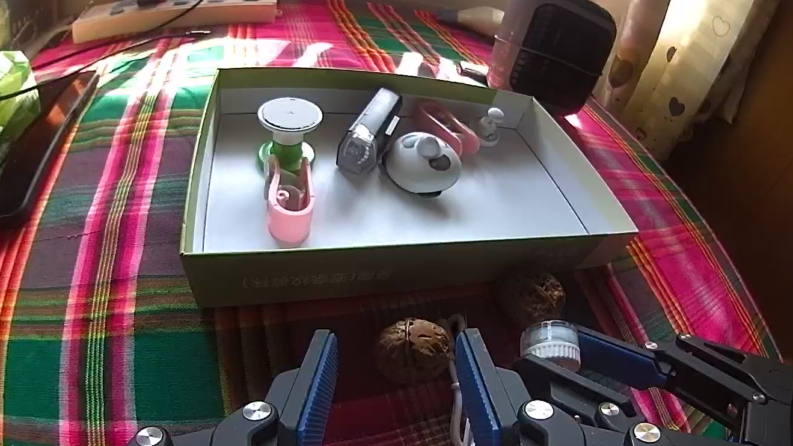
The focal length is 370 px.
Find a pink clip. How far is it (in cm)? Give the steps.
Location: (434, 119)
Opposite edges: (416, 107), (478, 150)
Span in pixels = sqrt((478 - 416)^2 + (150 - 107)^2) = 75 px
Real span: about 5.1 cm
Depth = focal length * real span / span in pixels = 370 * 5.1 / 75 = 25.2 cm
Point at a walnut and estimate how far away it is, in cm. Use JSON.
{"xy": [411, 347], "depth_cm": 12.3}
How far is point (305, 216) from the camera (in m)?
0.16
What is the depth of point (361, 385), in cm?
13.6
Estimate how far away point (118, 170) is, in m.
0.17
